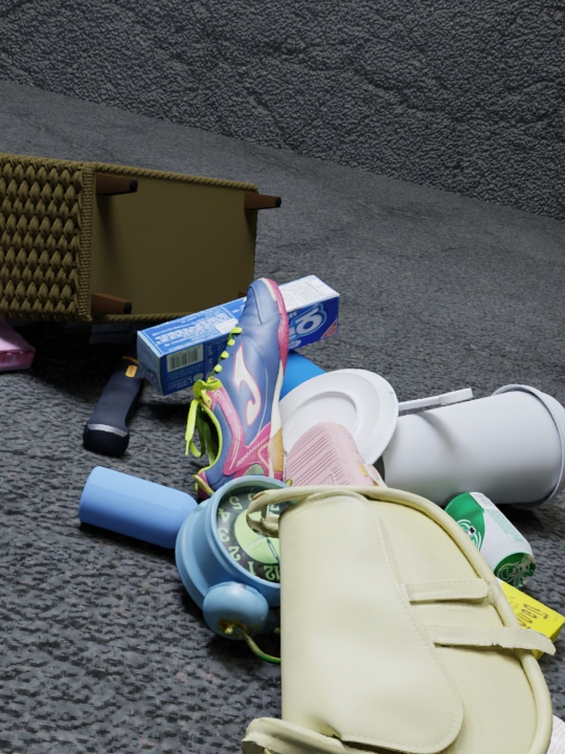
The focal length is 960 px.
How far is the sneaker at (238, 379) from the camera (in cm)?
91.3
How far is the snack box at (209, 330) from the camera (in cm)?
103.1
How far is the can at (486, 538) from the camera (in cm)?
89.1
